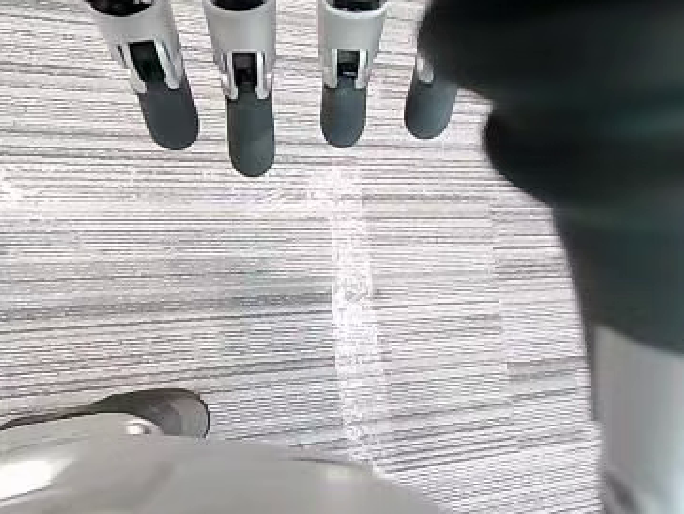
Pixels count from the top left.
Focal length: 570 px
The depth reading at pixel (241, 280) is 55.6 cm.
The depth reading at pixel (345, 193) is 60.7 cm.
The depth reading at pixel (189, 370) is 53.2 cm.
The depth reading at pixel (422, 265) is 63.6 cm.
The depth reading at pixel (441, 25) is 6.0 cm.
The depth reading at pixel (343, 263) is 60.0 cm.
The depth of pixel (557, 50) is 5.2 cm.
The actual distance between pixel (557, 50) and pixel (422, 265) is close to 58.8 cm.
